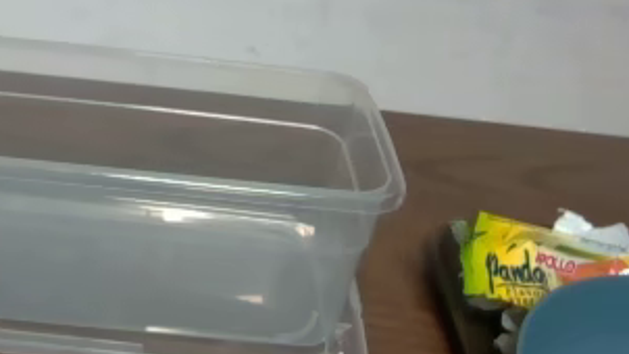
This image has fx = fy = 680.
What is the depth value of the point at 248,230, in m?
Depth: 0.294 m.

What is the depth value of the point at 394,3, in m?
Depth: 0.592 m.

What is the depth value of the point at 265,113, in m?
Depth: 0.381 m.

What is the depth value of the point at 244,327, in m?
Depth: 0.332 m.

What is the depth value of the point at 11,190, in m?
Depth: 0.268 m.

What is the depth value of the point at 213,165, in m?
Depth: 0.397 m.

